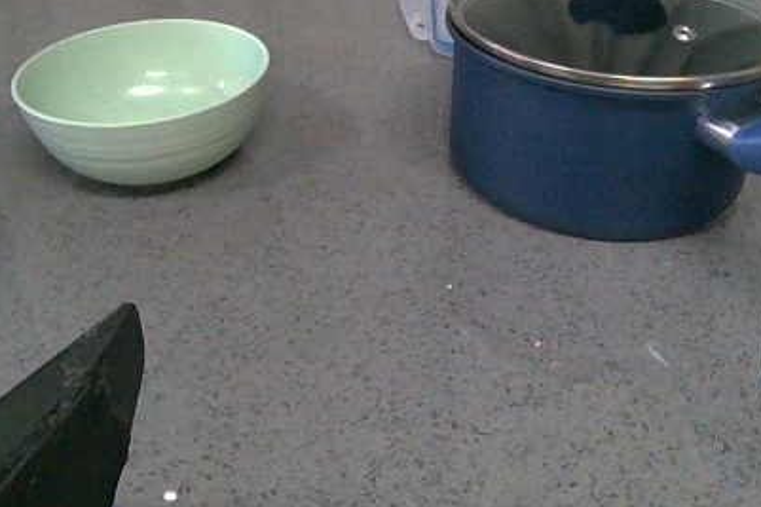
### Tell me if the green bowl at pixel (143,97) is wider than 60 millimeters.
Yes

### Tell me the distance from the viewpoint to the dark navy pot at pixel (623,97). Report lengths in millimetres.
316

